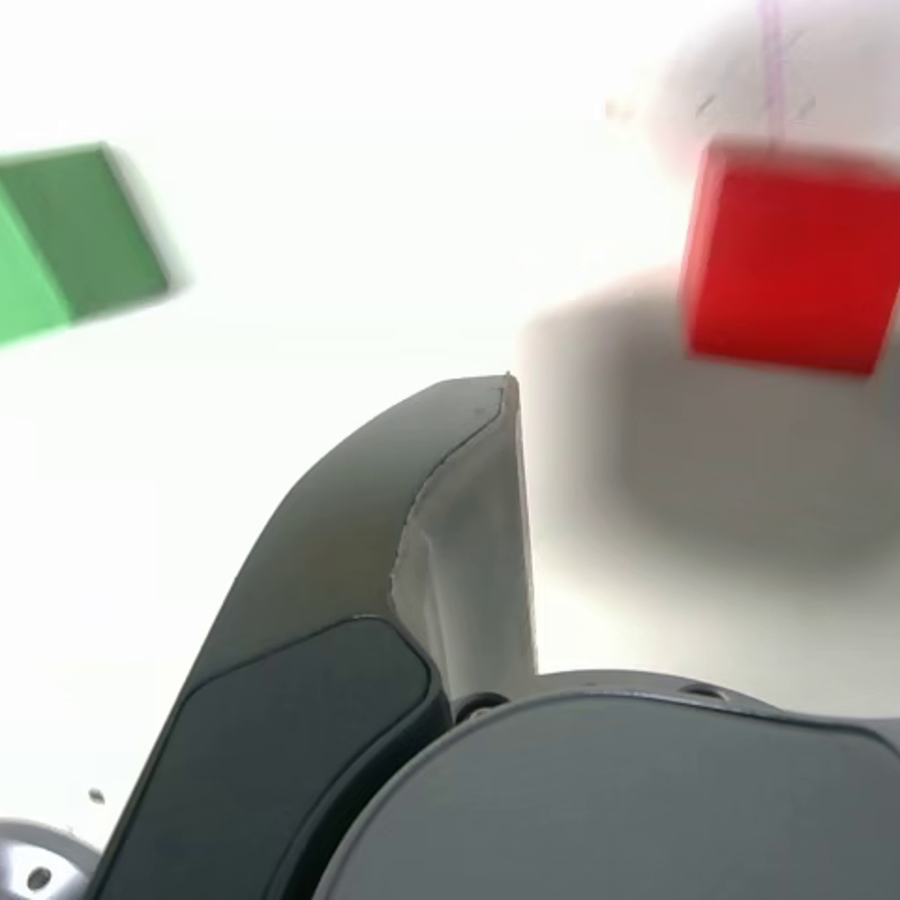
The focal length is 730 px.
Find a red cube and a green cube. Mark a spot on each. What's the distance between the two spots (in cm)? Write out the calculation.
Red cube: pixel (801, 242), depth ≈ 14.2 cm
Green cube: pixel (34, 244), depth ≈ 17.2 cm
Gap in the image plane ≈ 17.0 cm
Depth gap = 17.2 − 14.2 = 3.0 cm
Distance = √(gap in the image plane² + depth gap²) = √(17.0² + 3.0²) = 17.3 cm
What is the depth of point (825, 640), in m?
0.23
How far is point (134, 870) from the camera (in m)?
0.06
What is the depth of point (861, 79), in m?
0.16
